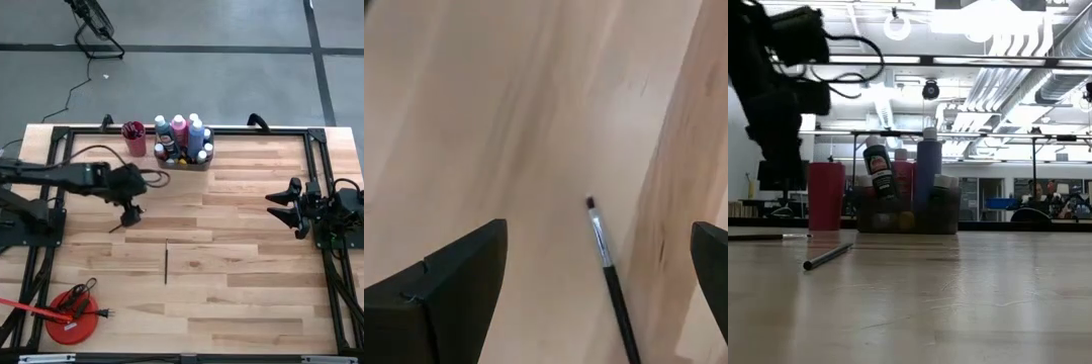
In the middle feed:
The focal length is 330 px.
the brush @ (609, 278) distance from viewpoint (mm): 172
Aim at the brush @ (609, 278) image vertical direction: down
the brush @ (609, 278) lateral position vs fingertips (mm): right: 10
